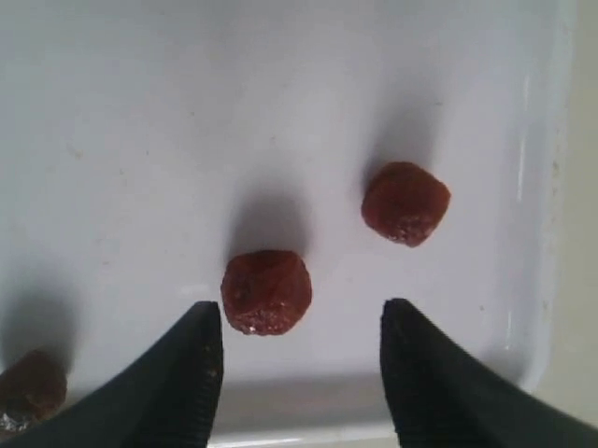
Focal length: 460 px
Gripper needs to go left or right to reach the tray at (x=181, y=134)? left
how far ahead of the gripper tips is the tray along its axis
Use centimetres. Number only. 4.6
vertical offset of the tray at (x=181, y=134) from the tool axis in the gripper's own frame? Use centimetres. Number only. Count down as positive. -4.3
